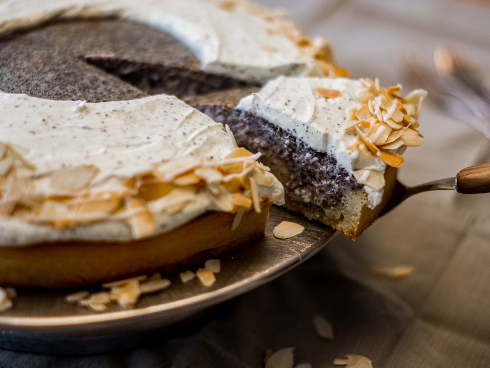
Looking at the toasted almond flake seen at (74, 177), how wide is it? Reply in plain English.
Just about 0.9 centimetres.
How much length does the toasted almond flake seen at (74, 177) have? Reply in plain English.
It measures roughly 1.8 centimetres.
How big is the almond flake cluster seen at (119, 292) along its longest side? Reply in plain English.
Around 3.9 centimetres long.
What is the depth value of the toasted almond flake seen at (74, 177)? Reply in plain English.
25.4 centimetres.
